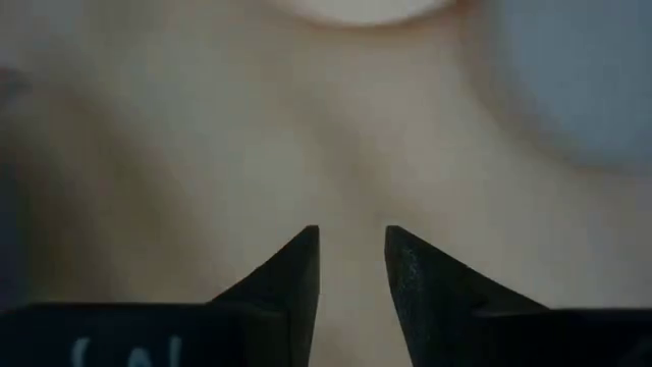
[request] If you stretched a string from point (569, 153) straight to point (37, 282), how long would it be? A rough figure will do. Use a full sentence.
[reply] The vector from point (569, 153) to point (37, 282) has a length of 0.38 meters.
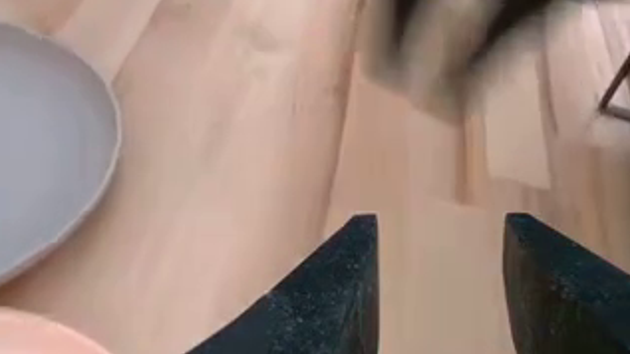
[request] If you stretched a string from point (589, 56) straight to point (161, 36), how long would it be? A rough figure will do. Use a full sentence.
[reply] The vector from point (589, 56) to point (161, 36) has a length of 0.33 meters.
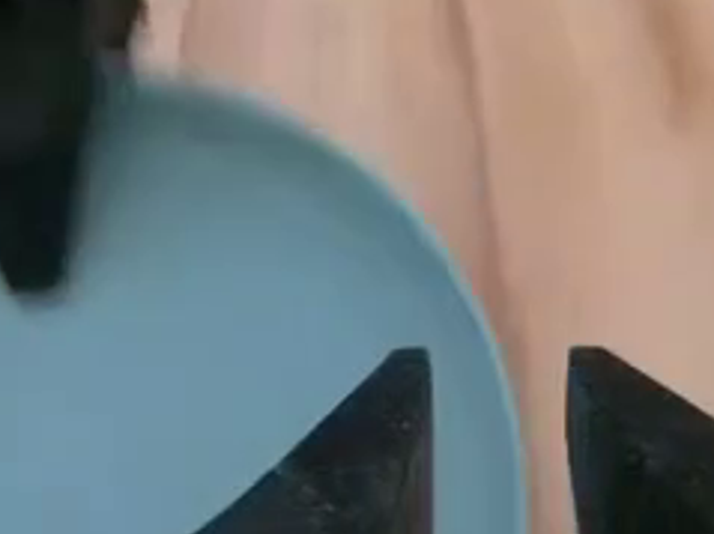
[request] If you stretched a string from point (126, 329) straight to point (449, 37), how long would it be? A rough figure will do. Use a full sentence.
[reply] The vector from point (126, 329) to point (449, 37) has a length of 0.23 meters.
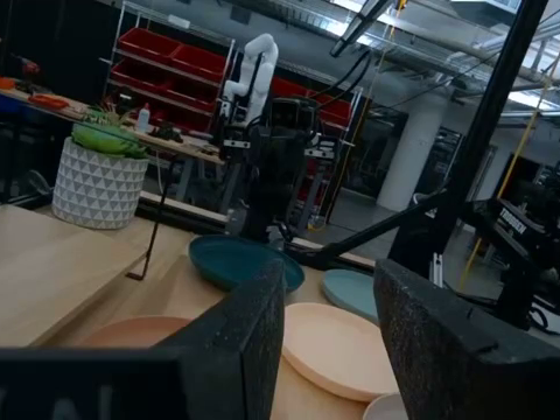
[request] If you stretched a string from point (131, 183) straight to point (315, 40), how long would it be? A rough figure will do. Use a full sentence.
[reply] The vector from point (131, 183) to point (315, 40) has a length of 4.58 meters.
